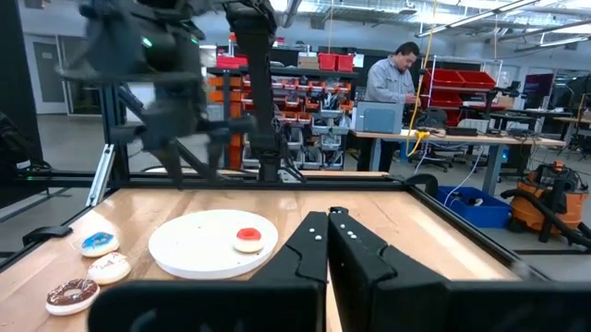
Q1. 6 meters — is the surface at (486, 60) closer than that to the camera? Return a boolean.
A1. True

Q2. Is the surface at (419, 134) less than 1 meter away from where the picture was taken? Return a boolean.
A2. False

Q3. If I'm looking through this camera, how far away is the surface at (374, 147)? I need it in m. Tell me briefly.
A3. Somewhere near 2.26 meters.

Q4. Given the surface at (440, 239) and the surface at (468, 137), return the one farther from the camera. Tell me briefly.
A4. the surface at (468, 137)

